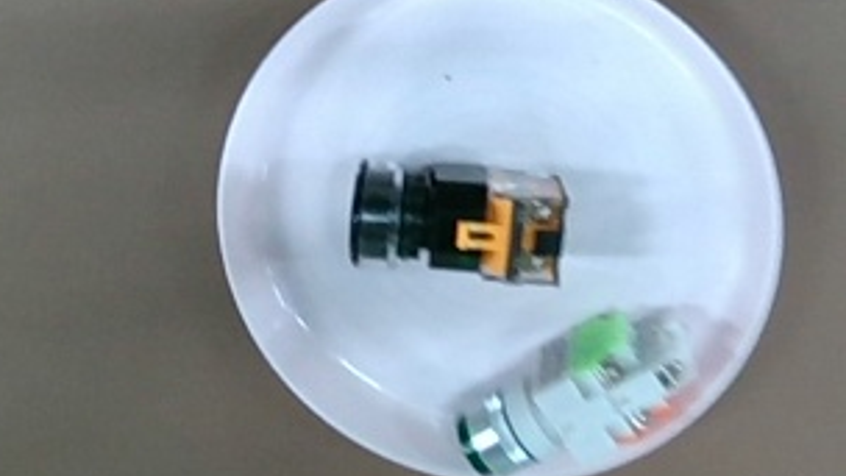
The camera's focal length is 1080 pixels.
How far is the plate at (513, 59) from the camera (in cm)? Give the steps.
Real span ≈ 18.5 cm
Edges: (218, 217), (783, 217)
Span in pixels = 783 - 218 = 565 px
Distance from the camera = focal length · real span / span in pixels = 1080 · 18.5 / 565 = 35.4 cm
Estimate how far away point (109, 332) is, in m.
0.398
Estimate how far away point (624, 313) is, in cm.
36.6
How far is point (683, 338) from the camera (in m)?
0.358
